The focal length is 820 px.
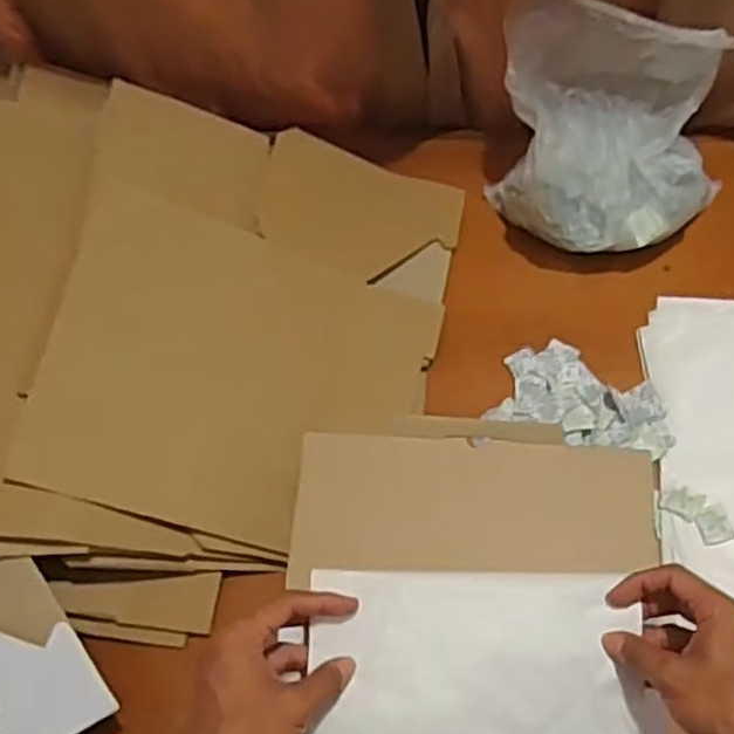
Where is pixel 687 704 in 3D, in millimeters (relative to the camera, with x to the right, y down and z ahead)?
(180, 188, 416)

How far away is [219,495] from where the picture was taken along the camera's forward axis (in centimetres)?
71.3

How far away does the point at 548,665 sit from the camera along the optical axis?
490mm

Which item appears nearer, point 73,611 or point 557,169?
point 73,611

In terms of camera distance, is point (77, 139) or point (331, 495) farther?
point (77, 139)

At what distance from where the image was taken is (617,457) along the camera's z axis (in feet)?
2.05

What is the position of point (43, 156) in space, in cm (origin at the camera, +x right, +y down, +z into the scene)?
(-26.7, -16.7, 78.9)

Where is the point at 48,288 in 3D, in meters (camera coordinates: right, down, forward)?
(-0.252, -0.054, 0.730)

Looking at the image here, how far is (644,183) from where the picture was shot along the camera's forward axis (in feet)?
2.55

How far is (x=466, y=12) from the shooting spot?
794 mm

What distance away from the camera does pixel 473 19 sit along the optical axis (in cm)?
80.1

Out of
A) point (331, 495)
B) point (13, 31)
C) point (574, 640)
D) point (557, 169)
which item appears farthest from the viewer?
point (13, 31)

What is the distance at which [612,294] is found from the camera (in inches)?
31.66

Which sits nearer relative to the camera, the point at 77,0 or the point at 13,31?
the point at 77,0

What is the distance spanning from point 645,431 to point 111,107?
0.56 m

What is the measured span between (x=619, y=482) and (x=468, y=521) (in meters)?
0.12

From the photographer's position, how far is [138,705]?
692 mm

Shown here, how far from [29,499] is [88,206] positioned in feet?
0.84

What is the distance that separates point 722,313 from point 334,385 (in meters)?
0.38

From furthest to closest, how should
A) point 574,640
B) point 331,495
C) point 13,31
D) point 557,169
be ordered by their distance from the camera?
1. point 13,31
2. point 557,169
3. point 331,495
4. point 574,640

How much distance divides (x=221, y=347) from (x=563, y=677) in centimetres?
42.0

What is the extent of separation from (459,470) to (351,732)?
0.24 m

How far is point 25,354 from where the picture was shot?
2.318 feet
